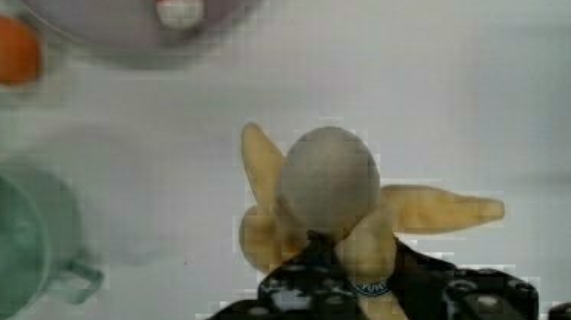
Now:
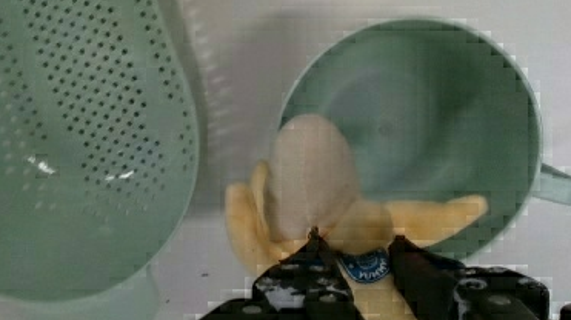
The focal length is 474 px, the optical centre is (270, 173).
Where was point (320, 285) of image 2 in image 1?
on the gripper
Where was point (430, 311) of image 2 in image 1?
on the gripper
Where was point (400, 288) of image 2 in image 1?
moved
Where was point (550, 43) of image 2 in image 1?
out of view
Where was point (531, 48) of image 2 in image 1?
out of view
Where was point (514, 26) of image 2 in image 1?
out of view
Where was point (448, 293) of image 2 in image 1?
on the gripper
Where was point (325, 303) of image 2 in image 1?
on the gripper
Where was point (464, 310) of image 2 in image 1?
on the gripper
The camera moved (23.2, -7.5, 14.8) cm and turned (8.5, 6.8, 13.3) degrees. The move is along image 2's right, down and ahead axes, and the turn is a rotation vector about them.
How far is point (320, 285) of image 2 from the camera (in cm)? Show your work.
Same point in image 1: it moves with the camera, so can't triangulate
Depth by eye: about 12.3 cm
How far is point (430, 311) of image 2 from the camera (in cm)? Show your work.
Same point in image 1: it moves with the camera, so can't triangulate
Depth by eye: about 13.5 cm
